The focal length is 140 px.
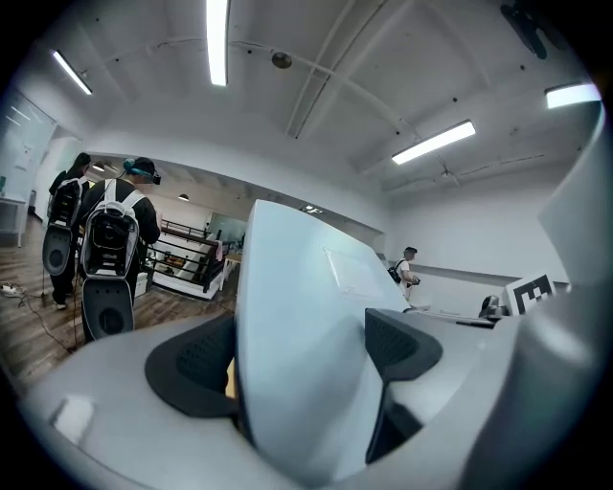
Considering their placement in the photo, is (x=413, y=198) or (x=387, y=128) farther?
(x=413, y=198)

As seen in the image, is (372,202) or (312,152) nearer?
(312,152)

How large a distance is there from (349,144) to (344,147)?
137mm

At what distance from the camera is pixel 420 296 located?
8.145 feet

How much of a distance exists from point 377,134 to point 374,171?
42.01 inches

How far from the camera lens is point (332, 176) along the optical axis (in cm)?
296.8

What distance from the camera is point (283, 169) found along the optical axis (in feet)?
8.56

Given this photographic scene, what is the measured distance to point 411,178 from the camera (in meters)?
2.76

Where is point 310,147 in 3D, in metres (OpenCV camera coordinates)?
(0.151, -2.048, 2.760)

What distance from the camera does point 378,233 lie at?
3.58m

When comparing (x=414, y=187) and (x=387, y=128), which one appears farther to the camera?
(x=414, y=187)

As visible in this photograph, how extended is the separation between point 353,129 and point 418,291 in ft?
11.61

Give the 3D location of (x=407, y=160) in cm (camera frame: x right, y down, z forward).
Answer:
(157.6, -126.6, 174.0)

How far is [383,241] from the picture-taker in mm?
3444

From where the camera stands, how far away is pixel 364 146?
99.21 inches

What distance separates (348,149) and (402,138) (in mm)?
1155

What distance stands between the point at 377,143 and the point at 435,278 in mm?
2934

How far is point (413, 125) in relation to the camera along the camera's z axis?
4.890ft

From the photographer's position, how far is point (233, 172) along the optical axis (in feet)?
7.55

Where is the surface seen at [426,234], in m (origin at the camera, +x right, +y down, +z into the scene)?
(2.704, -0.186, 2.618)

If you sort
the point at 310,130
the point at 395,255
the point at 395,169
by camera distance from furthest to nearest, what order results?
the point at 395,255
the point at 395,169
the point at 310,130

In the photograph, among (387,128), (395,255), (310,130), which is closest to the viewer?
(387,128)

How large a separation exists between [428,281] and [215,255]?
4.20 metres
